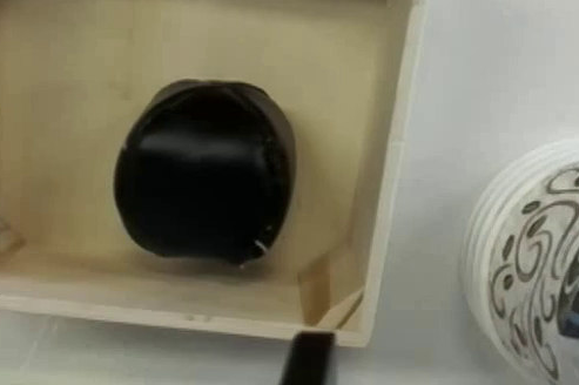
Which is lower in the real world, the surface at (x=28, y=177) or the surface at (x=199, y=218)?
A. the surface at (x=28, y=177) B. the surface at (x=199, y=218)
A
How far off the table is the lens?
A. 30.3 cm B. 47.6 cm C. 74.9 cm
A
